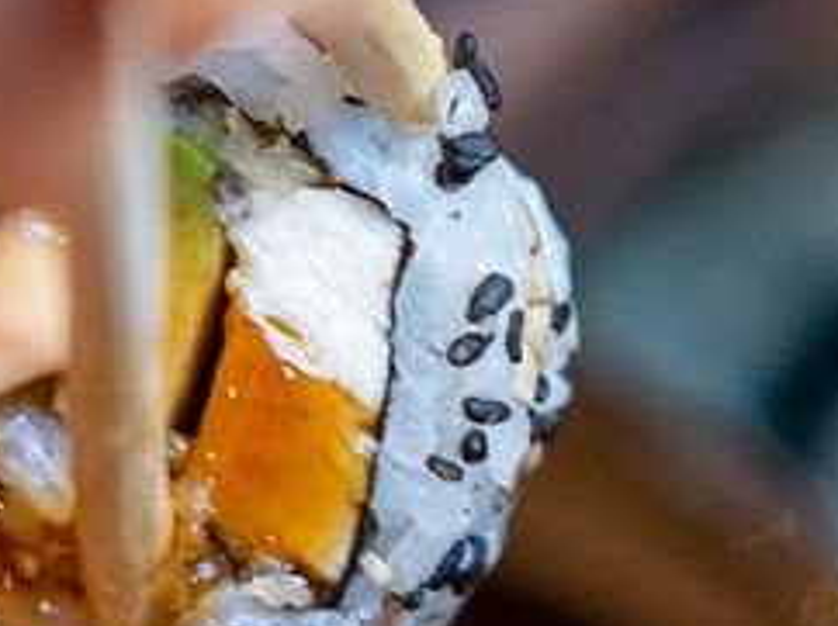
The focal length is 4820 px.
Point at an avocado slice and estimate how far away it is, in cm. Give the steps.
Position in the image: (192, 274)
Opposite edges: (185, 430), (192, 140)
Span in the image = sqrt((192 - 185)^2 + (430 - 140)^2) = 290 px
Physical span: about 1.5 cm
Depth = focal length * physical span / span in the image = 4820 * 1.5 / 290 = 24.9 cm
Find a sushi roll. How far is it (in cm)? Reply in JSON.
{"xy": [271, 375], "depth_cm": 25.2}
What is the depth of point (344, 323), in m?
0.253
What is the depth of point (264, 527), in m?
0.257
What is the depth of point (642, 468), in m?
0.407
